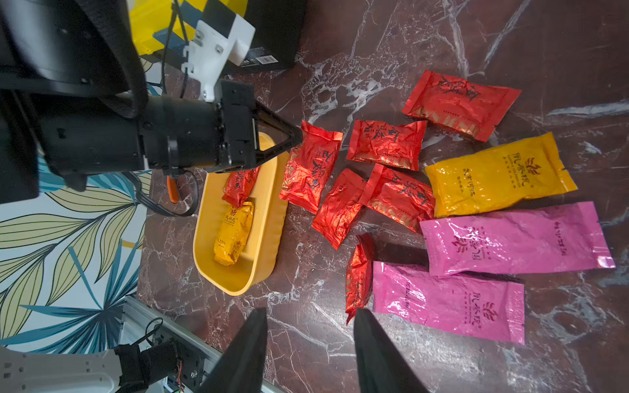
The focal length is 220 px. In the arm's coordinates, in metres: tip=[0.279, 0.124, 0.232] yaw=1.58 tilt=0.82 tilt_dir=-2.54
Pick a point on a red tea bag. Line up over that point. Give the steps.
Red tea bag: pixel (341, 206)
Going straight down, the gripper lands at: (393, 269)
Gap right in the picture: about -0.065 m
Gap up in the picture: about 0.072 m
Picture right, in the arm's axes = (cos(yaw), sin(yaw)) = (cos(1.58), sin(1.58)) = (-0.009, 1.000)
Picture up, in the arm's axes = (-sin(yaw), cos(yaw)) = (-1.000, -0.009)
Move = gap right * picture right + gap up * picture up = -0.065 * (-0.009, 1.000) + 0.072 * (-1.000, -0.009) = (-0.071, -0.066) m
Goal = tip + move = (0.279, 0.124) + (-0.071, -0.066) = (0.208, 0.058) m
Length of the move = sqrt((-0.071)^2 + (-0.066)^2) = 0.097 m
Already lined up (within 0.02 m)? 0.097 >= 0.02, so no
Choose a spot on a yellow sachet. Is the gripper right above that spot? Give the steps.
Yellow sachet: pixel (481, 182)
Going straight down, the gripper lands at: (393, 269)
Gap right in the picture: about 0.090 m
Gap up in the picture: about 0.083 m
Picture right, in the arm's axes = (cos(yaw), sin(yaw)) = (cos(1.58), sin(1.58)) = (-0.009, 1.000)
Picture up, in the arm's axes = (-sin(yaw), cos(yaw)) = (-1.000, -0.009)
Move = gap right * picture right + gap up * picture up = 0.090 * (-0.009, 1.000) + 0.083 * (-1.000, -0.009) = (-0.084, 0.089) m
Goal = tip + move = (0.279, 0.124) + (-0.084, 0.089) = (0.195, 0.213) m
Length of the move = sqrt((-0.084)^2 + 0.089^2) = 0.122 m
Lined up (within 0.02 m)? 0.122 >= 0.02, so no
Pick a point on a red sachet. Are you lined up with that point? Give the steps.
Red sachet: pixel (468, 107)
Going straight down, the gripper lands at: (393, 269)
Gap right in the picture: about 0.087 m
Gap up in the picture: about 0.162 m
Picture right, in the arm's axes = (cos(yaw), sin(yaw)) = (cos(1.58), sin(1.58)) = (-0.009, 1.000)
Picture up, in the arm's axes = (-sin(yaw), cos(yaw)) = (-1.000, -0.009)
Move = gap right * picture right + gap up * picture up = 0.087 * (-0.009, 1.000) + 0.162 * (-1.000, -0.009) = (-0.163, 0.086) m
Goal = tip + move = (0.279, 0.124) + (-0.163, 0.086) = (0.116, 0.210) m
Length of the move = sqrt((-0.163)^2 + 0.086^2) = 0.184 m
Lined up (within 0.02 m)? 0.184 >= 0.02, so no
